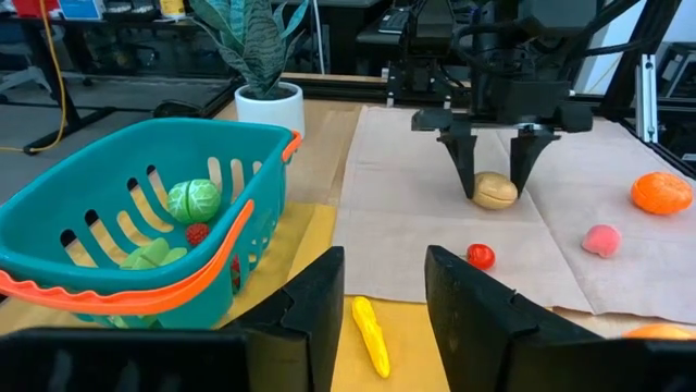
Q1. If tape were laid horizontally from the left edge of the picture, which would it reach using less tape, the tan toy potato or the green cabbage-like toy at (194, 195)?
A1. the green cabbage-like toy

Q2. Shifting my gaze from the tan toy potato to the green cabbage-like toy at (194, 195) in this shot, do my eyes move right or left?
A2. left

